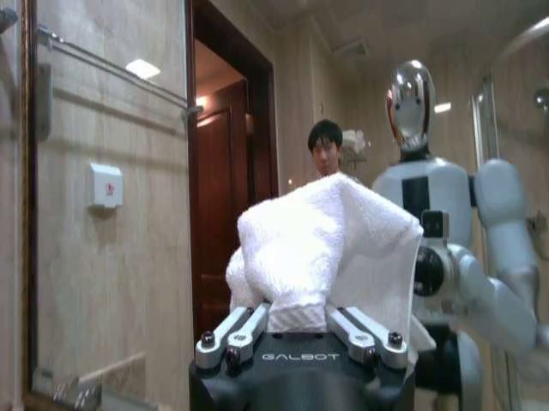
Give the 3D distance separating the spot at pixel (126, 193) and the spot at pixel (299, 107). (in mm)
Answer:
1239 mm
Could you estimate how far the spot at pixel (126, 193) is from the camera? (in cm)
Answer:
94.6 cm
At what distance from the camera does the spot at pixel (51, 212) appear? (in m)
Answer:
0.754 m
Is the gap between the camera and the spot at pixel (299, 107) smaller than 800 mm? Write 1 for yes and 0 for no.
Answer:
0
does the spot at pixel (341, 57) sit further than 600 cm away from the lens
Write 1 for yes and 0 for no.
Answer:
0
